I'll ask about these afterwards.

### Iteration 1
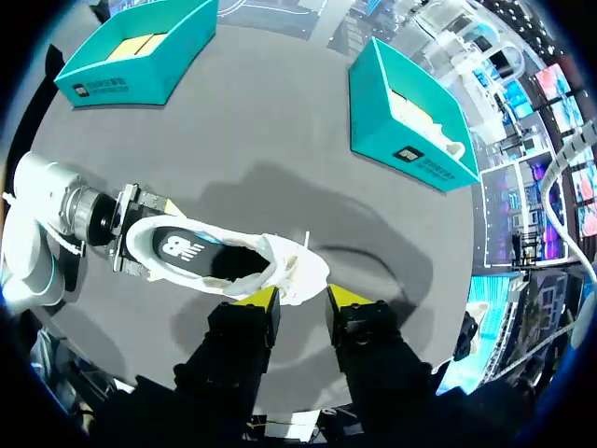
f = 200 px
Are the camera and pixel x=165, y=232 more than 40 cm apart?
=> no
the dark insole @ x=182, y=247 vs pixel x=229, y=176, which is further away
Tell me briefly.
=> Pixel x=229, y=176, by depth.
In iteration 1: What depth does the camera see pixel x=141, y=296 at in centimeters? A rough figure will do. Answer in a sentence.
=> The camera is 23 cm from pixel x=141, y=296.
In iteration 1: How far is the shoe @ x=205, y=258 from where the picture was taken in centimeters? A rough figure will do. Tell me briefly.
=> Maybe 25 cm.

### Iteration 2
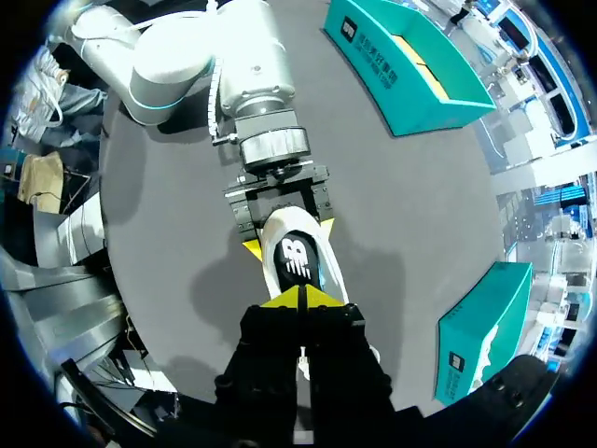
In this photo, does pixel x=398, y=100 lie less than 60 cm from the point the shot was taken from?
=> yes
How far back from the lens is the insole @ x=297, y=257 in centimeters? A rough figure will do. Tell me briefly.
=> Maybe 25 cm.
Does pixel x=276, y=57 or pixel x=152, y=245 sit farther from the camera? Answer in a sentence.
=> Pixel x=152, y=245 is further.
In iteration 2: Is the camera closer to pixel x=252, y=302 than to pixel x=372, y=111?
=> yes
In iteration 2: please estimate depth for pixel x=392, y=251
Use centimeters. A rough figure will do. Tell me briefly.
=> Estimated at 32 cm.
